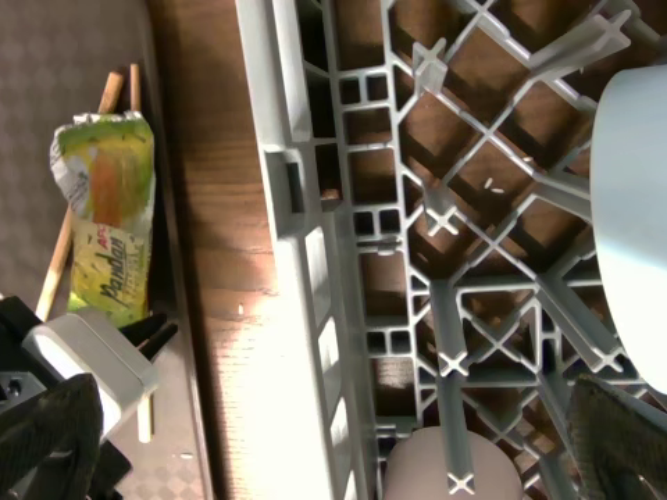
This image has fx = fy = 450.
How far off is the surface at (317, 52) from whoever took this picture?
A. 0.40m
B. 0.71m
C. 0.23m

C

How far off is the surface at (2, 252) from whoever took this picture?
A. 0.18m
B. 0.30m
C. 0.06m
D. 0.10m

B

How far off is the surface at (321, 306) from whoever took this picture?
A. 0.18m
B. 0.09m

A

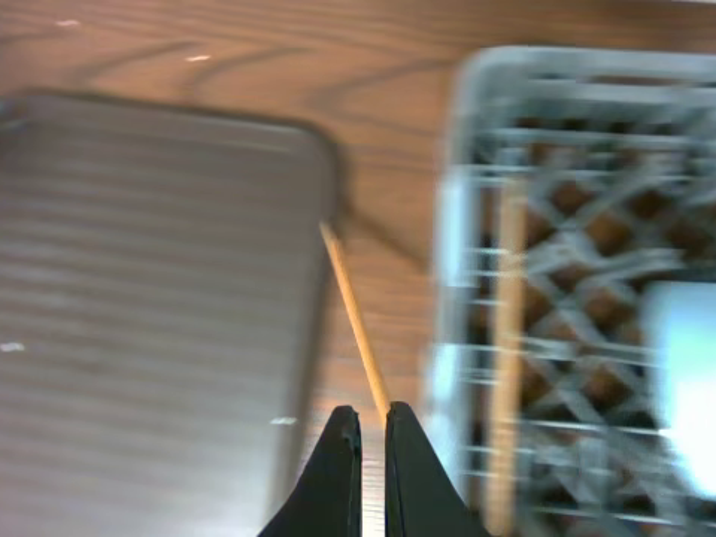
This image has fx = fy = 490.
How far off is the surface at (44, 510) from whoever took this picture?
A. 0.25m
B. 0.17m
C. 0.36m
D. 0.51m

C

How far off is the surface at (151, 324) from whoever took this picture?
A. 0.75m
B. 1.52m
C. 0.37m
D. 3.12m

C

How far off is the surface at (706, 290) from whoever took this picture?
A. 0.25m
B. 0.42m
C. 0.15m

A

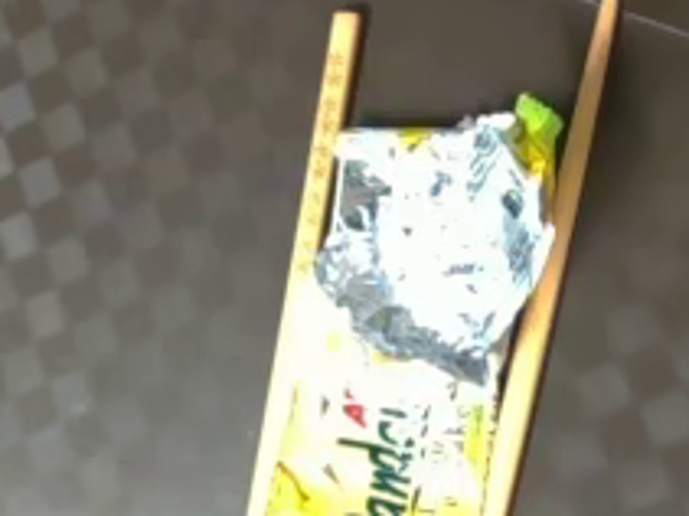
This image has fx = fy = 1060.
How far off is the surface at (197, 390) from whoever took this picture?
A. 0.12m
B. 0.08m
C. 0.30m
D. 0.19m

C

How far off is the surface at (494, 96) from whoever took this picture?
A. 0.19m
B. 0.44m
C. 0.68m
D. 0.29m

D

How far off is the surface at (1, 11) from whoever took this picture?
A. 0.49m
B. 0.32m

B

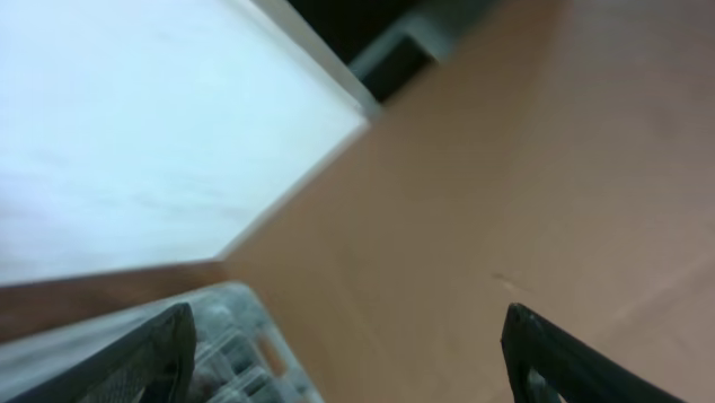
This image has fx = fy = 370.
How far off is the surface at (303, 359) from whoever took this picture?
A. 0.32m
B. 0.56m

B

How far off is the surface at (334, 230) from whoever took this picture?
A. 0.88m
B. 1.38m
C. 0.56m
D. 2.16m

C

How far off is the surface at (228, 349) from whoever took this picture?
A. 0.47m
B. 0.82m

A

